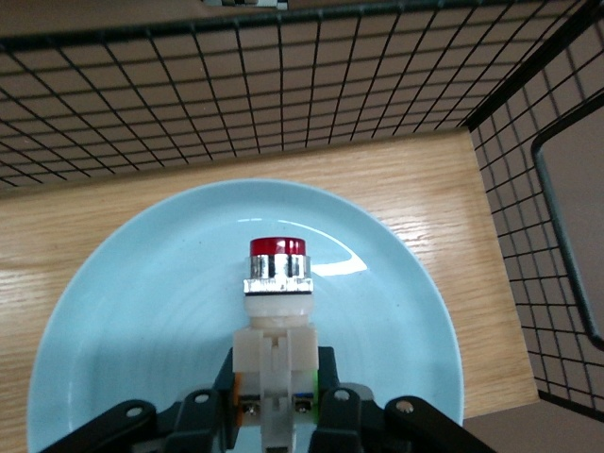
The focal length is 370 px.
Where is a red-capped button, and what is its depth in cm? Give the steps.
Pixel: (262, 245)
Endpoints: (250, 246), (305, 245)
Apparent size = √((305 − 250)² + (246 − 245)²) = 55 px
Real size ≈ 2.1 cm
Depth = focal length × real size / apparent size = 370 × 2.1 / 55 = 14.1 cm
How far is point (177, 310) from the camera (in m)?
0.178
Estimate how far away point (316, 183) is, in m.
0.199
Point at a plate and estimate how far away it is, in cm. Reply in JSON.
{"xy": [143, 323], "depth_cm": 17.5}
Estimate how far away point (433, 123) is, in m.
0.199
